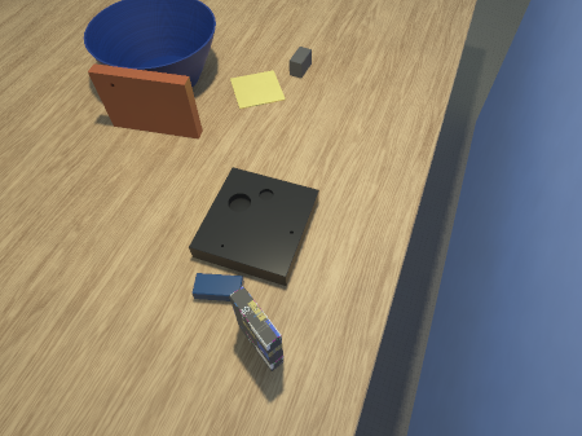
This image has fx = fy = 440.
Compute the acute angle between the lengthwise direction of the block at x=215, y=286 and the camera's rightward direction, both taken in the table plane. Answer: 5°
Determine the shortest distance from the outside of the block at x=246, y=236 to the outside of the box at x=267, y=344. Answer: 0.06 metres
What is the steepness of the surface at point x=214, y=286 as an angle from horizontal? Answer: 0°
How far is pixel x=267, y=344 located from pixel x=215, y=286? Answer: 0.16 metres
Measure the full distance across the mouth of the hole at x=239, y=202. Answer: 0.04 metres
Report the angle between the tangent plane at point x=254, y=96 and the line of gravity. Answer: 90°
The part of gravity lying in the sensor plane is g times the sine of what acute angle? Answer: 33°
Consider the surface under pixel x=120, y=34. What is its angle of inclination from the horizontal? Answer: 65°
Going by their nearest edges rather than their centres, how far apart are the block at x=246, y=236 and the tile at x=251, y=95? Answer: 0.17 metres
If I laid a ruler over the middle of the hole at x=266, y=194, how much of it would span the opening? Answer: 0.02 metres
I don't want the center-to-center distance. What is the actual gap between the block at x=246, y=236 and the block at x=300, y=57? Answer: 0.28 metres
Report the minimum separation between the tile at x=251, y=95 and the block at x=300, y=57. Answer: 0.03 metres
